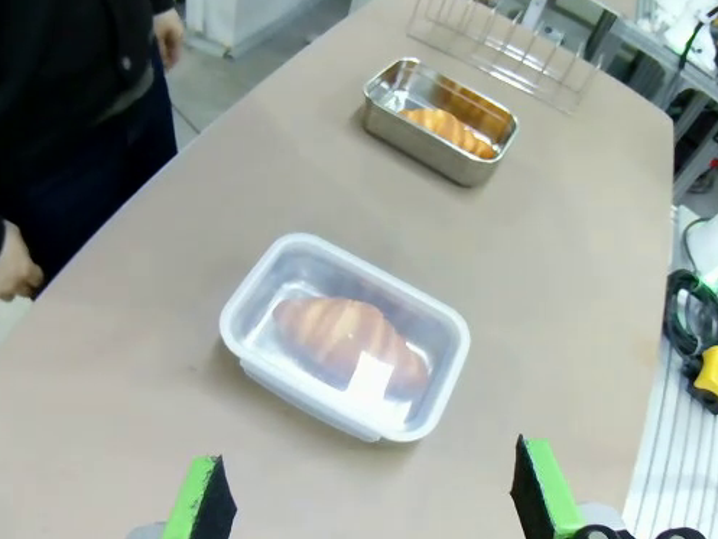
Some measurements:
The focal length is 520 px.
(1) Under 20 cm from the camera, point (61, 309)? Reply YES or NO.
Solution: NO
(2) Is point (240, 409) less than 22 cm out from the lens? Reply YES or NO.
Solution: NO
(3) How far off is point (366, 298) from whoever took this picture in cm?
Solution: Maybe 47.4 cm.
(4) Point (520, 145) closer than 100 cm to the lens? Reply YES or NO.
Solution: YES
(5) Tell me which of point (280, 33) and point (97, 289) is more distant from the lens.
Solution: Point (280, 33) sits farther back.
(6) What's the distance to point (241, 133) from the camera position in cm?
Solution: I'd say 60.4 cm.
